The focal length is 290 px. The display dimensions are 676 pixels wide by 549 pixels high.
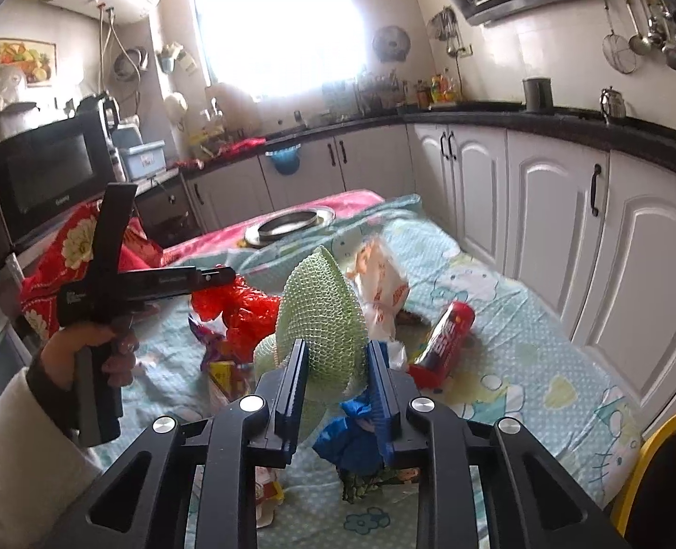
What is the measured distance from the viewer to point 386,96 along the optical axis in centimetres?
175.0

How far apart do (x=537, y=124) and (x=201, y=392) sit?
0.912 metres

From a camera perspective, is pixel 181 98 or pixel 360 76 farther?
pixel 360 76

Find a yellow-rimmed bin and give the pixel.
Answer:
(660, 440)

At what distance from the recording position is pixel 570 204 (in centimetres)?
56.4

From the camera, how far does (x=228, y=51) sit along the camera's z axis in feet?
4.994

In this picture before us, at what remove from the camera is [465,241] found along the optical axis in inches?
49.24

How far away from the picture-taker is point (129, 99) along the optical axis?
3.919 ft

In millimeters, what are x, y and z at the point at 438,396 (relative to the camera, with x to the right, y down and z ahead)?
(83, 100, 214)

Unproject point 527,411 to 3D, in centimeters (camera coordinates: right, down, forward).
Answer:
(15.1, 10.8, 17.5)

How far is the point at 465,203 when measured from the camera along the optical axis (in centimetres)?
115.7

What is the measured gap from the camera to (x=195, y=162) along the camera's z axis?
4.327ft

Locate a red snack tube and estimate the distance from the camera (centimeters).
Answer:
[448,341], 23.5 centimeters

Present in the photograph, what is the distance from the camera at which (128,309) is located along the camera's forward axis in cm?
18.2

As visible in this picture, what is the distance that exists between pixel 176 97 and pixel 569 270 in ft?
7.135

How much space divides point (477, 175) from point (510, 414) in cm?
103.2

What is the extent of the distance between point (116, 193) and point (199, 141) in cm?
189.5

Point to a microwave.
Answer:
(51,176)

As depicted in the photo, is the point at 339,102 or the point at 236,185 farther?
the point at 339,102

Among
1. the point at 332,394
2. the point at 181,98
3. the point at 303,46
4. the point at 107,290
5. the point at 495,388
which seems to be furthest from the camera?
the point at 303,46

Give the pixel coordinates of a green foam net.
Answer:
[320,308]

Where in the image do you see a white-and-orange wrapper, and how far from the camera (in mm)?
(382, 289), 276 mm
